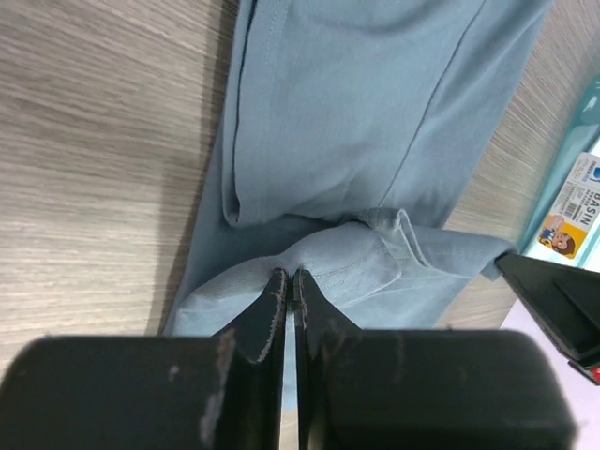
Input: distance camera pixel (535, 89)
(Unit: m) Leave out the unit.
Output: 0.35
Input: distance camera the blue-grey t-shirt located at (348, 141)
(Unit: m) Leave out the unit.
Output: 0.22
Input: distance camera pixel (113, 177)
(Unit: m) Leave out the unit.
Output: 0.15
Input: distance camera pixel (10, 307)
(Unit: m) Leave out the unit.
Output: 0.15
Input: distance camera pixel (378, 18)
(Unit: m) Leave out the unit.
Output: 0.20
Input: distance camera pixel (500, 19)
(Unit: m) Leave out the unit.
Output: 0.25
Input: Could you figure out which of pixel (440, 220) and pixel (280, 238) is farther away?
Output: pixel (440, 220)
